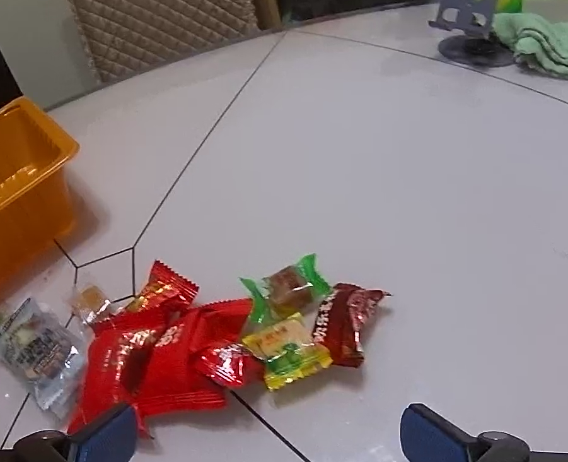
The distance from the camera to point 231,30 comes out to 109.5 cm.
The distance from the camera to point 367,443 comes out to 18.9 cm.
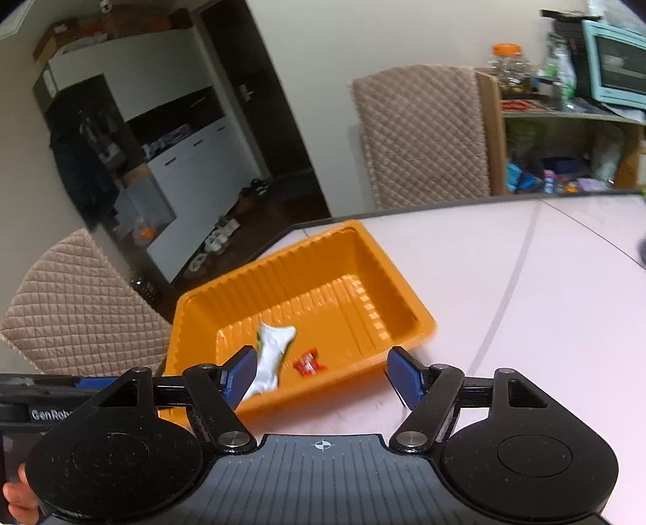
The distance from the camera to point 178,412 comes out to 23.2 cm.
The distance from the camera to point 376,430 comes out to 24.7 cm.
